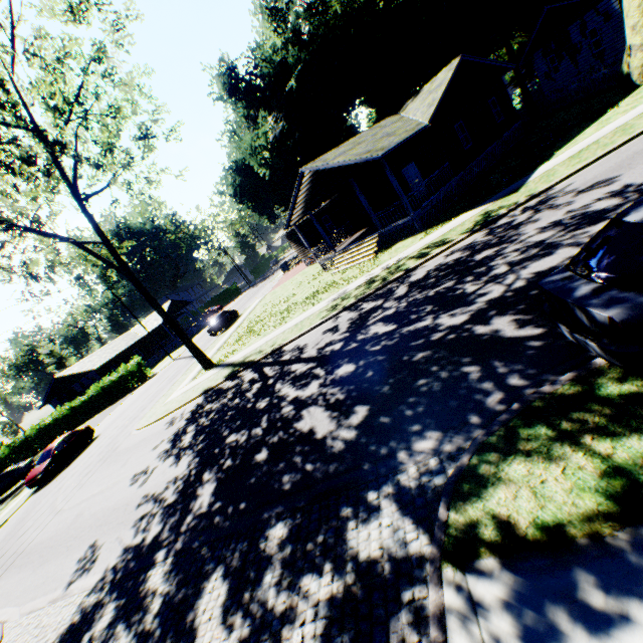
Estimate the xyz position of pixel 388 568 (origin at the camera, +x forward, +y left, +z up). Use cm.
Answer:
(381, -79, -292)

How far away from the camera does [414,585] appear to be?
3.50 m

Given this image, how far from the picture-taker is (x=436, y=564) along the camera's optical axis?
3498mm

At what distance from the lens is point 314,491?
565 cm

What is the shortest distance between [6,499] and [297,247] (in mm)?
33028

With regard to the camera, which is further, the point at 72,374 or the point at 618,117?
the point at 72,374

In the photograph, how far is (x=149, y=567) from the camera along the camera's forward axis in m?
6.68

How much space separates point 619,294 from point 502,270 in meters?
5.00

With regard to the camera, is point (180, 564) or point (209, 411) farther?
point (209, 411)

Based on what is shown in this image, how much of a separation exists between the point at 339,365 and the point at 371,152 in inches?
488

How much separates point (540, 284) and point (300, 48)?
1407 inches

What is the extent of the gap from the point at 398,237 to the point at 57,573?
20541 mm

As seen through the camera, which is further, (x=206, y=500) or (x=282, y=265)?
(x=282, y=265)

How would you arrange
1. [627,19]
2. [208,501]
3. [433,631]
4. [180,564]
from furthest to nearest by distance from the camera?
1. [627,19]
2. [208,501]
3. [180,564]
4. [433,631]

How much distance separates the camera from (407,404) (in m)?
6.15

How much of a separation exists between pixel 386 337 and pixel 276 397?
157 inches

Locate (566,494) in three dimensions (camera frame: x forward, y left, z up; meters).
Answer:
(3.32, -2.53, -1.79)

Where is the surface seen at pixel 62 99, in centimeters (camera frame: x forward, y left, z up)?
(1495, 1203, 1030)

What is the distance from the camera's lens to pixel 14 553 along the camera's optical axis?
1288cm

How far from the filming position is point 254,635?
407 centimetres

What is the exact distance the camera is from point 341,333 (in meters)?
11.7

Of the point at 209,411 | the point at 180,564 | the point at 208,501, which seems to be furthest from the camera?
the point at 209,411

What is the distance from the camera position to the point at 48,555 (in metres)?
10.6
